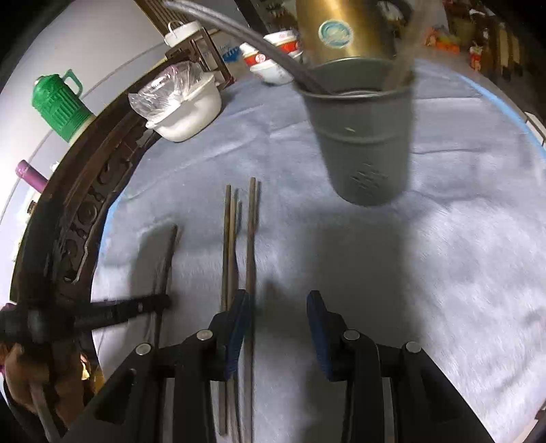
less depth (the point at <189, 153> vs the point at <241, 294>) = point at <241, 294>
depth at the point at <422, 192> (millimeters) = 143
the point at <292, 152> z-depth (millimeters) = 225
